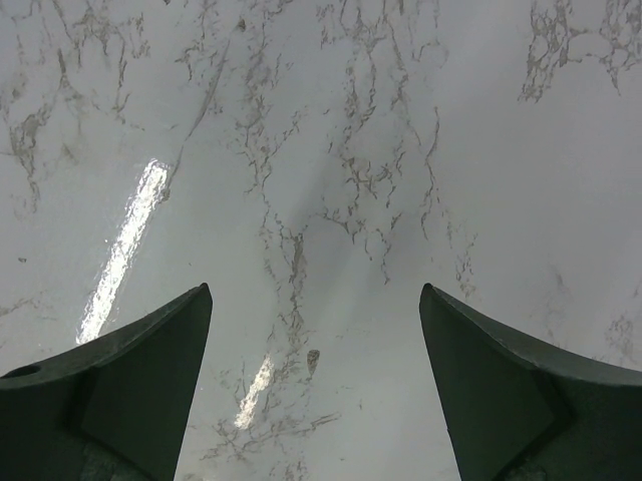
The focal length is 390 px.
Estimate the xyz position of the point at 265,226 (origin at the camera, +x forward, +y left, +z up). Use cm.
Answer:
(21.0, 2.9, 0.8)

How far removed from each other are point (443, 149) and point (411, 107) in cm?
2.8

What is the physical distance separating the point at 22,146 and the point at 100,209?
4.8cm

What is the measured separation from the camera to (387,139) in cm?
20.7

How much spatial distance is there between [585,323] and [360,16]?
21.7 cm

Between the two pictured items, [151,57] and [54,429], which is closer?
[54,429]

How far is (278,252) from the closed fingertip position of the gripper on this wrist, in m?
0.07

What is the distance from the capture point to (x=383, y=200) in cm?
21.2

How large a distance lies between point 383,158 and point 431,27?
0.07 metres

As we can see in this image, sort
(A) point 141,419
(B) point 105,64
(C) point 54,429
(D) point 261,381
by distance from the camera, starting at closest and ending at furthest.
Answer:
(C) point 54,429 < (A) point 141,419 < (B) point 105,64 < (D) point 261,381

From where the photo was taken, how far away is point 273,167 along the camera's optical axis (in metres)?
0.20

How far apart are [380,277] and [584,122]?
5.49 inches

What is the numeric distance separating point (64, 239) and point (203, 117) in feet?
0.32

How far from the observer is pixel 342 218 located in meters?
0.21

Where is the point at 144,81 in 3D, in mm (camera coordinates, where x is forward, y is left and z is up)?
(194, 87, 80)

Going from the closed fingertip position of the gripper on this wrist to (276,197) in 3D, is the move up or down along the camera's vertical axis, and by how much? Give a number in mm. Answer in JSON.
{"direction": "up", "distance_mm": 44}

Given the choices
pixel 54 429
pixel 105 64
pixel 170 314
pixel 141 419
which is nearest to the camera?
pixel 54 429

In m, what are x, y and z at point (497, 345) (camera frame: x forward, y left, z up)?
(0.089, -0.041, -0.024)

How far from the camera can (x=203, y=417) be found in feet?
0.74

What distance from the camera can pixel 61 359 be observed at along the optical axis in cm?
8.3

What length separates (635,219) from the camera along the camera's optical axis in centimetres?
22.3

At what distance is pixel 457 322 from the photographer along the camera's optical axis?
0.11 meters

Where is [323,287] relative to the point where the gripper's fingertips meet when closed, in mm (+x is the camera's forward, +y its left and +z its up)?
(69, -4, -5)

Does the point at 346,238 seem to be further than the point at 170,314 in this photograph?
Yes

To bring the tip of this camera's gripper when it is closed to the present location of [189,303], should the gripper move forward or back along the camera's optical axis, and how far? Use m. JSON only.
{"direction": "back", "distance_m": 0.024}

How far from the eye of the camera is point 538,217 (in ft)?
0.72

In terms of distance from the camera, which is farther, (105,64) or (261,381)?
(261,381)
